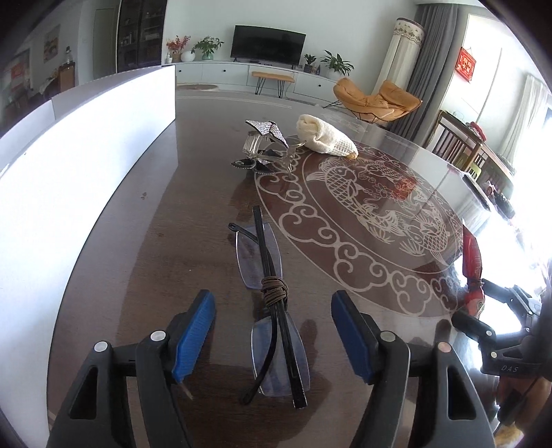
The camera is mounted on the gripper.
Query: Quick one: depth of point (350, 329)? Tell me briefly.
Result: About 83 millimetres from the camera.
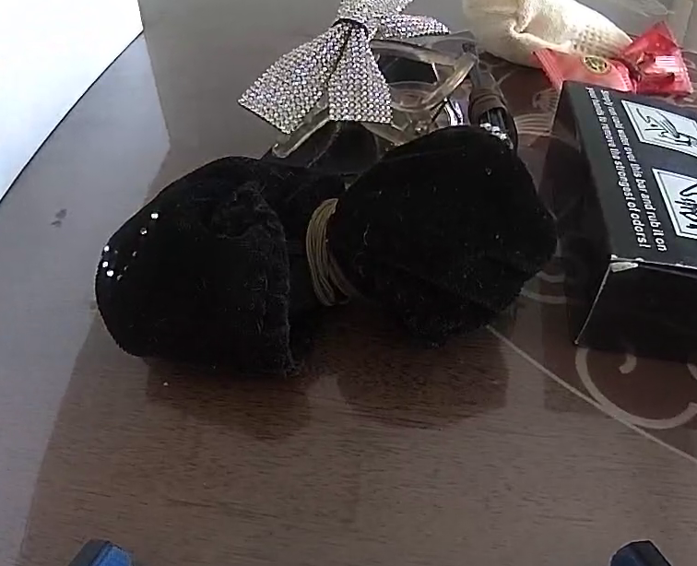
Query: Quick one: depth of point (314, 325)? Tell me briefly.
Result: About 154 millimetres from the camera.
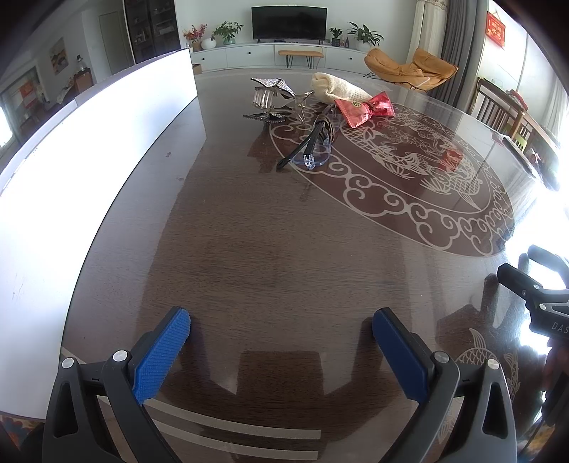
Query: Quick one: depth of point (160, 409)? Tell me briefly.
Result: About 84 millimetres from the camera.
